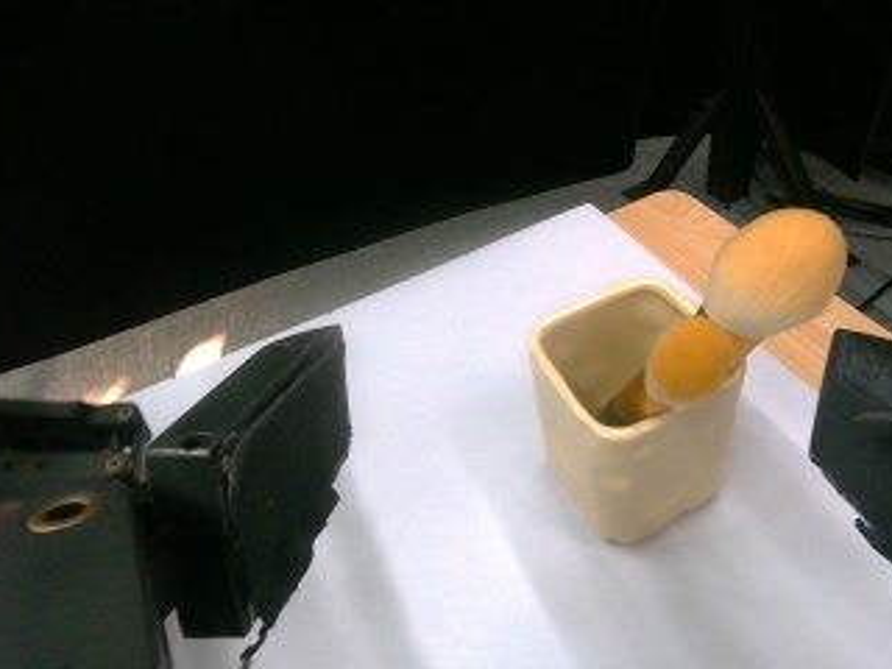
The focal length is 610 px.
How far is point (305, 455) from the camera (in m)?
0.079
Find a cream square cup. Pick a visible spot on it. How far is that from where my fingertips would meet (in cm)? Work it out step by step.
Where the fingertips would meet: pixel (568, 369), depth ≈ 11.2 cm
Cream square cup: pixel (642, 469), depth ≈ 26.8 cm
Ahead = object depth − fingertip depth = 26.8 − 11.2 = 15.6 cm
Right of the fingertips ≈ 4.5 cm
Down from the fingertips ≈ 5.4 cm
Total distance = √(ahead² + right² + down²) = √(15.6² + 4.5² + 5.4²) = 17.1 cm
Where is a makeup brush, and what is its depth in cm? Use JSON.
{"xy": [779, 271], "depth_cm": 21.6}
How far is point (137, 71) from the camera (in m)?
0.942
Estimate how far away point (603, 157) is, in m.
1.424
